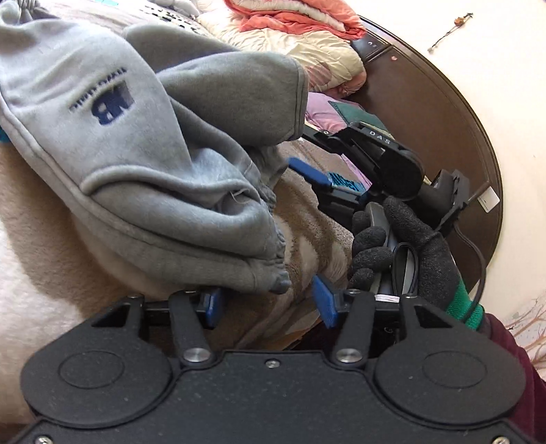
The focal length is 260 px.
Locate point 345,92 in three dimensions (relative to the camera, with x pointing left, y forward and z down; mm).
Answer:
(-288, 899, -514)

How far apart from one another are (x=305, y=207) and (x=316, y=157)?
0.20 m

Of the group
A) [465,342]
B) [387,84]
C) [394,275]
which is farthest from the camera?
[387,84]

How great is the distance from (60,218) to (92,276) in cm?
3.7

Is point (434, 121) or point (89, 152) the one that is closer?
point (89, 152)

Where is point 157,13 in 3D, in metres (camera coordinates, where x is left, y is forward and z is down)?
(0.352, 0.525, -0.632)

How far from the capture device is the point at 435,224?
20.7 centimetres

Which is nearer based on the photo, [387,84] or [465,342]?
[465,342]

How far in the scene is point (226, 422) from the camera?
0.128ft

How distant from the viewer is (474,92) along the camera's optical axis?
0.75 m

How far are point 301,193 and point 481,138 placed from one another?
0.94 metres

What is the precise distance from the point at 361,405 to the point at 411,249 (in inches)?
6.55

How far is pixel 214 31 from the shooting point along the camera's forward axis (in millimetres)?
769

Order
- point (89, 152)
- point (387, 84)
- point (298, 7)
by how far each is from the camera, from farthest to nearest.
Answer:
1. point (387, 84)
2. point (298, 7)
3. point (89, 152)

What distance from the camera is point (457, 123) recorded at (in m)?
0.77

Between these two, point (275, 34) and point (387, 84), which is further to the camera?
point (387, 84)

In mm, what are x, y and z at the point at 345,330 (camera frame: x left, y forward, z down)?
(-22, 72, 33)

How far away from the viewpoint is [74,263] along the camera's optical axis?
0.321ft

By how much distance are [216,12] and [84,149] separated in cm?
111.5

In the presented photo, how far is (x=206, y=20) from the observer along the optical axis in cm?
78.2

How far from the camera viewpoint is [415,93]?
2.773ft

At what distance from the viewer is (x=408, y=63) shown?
2.819ft

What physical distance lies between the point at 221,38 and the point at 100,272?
3.190 ft
